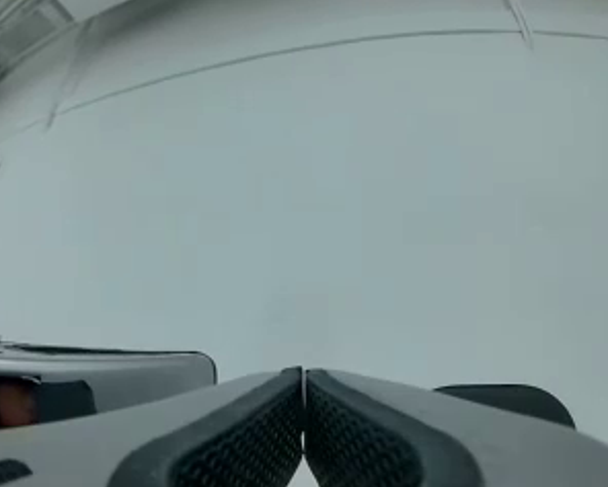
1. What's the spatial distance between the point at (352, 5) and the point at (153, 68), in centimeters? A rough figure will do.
93 centimeters
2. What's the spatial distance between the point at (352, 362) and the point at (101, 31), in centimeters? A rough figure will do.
231 centimeters
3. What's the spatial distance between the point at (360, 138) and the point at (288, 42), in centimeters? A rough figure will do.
54 centimeters
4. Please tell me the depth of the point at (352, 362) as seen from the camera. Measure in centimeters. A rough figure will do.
70 centimeters
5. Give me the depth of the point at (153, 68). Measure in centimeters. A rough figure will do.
120 centimeters
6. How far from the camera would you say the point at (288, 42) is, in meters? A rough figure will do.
1.03 meters
